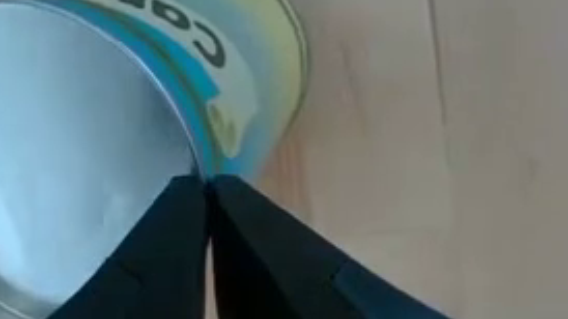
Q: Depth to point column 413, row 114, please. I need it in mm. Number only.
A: 228
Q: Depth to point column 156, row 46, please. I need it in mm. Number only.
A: 115
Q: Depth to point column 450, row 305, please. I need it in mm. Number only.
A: 239
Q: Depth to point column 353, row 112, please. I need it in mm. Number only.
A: 227
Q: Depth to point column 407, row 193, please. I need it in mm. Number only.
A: 232
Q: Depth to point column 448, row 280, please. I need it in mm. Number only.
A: 237
